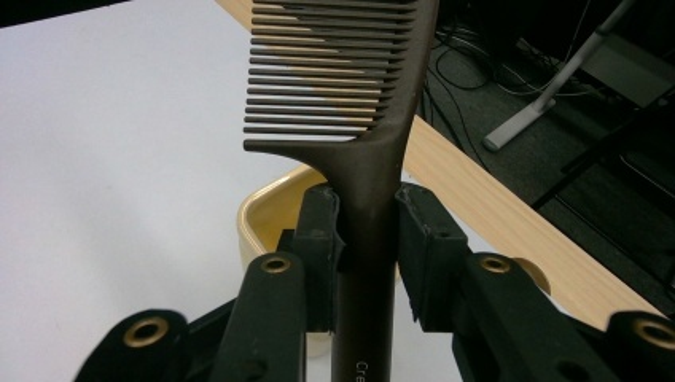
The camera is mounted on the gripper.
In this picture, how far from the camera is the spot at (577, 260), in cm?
Approximately 35.0 cm

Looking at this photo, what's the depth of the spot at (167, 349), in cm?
Approximately 5.4 cm

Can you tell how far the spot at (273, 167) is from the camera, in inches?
Approximately 12.8 in

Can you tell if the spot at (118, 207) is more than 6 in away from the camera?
Yep

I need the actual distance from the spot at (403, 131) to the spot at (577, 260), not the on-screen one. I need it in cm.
Approximately 35.0 cm

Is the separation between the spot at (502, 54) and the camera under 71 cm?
Nope

